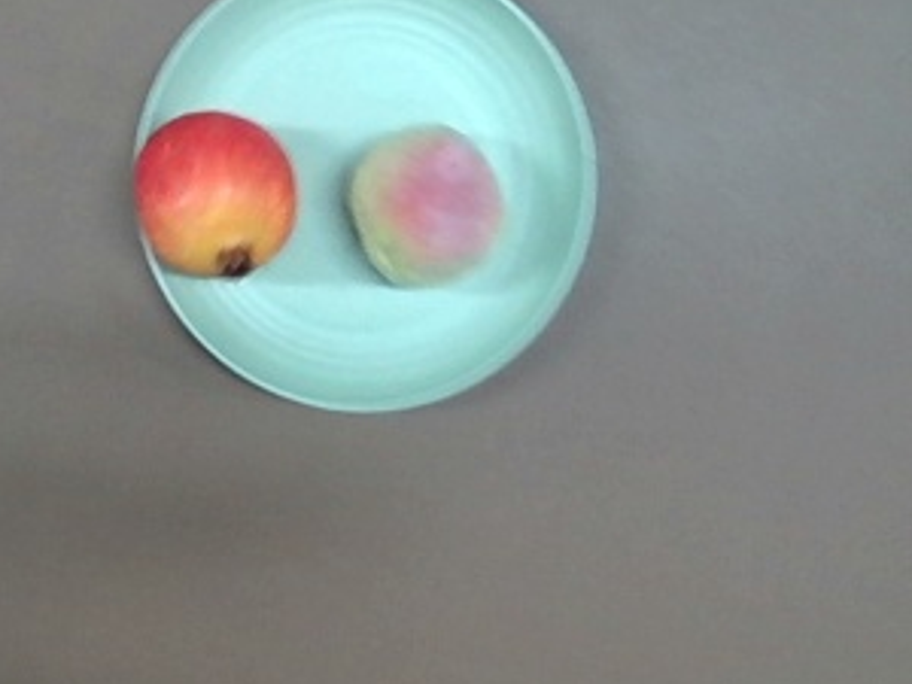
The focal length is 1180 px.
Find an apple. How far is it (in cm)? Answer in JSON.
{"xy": [211, 171], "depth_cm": 51.0}
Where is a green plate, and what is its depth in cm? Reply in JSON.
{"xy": [345, 50], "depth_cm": 58.4}
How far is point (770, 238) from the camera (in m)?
0.59
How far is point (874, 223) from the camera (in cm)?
58.6
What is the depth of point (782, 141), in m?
0.58
